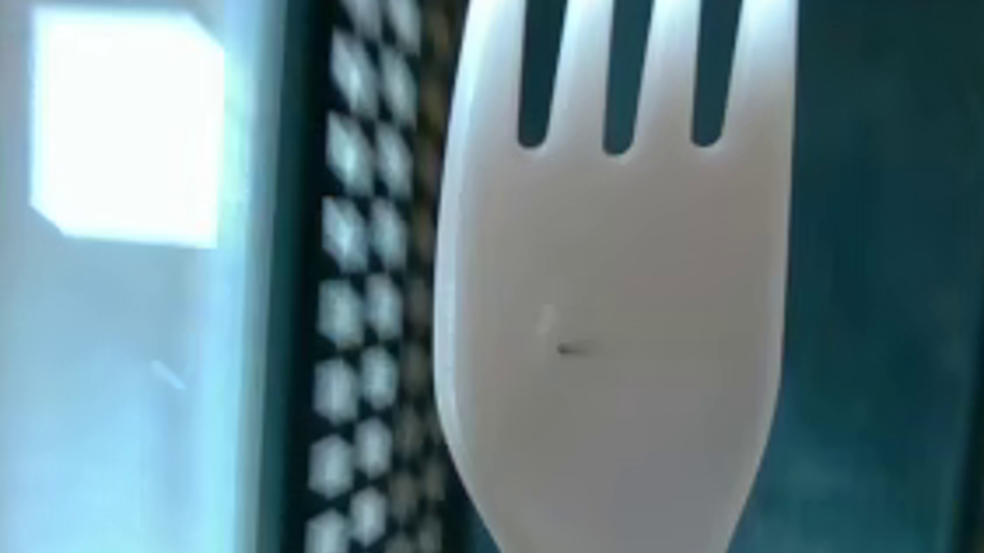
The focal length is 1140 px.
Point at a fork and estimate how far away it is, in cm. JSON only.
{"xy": [611, 253], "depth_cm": 8.6}
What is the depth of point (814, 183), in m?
0.22
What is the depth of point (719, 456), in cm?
8.9
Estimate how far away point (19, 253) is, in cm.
25.2
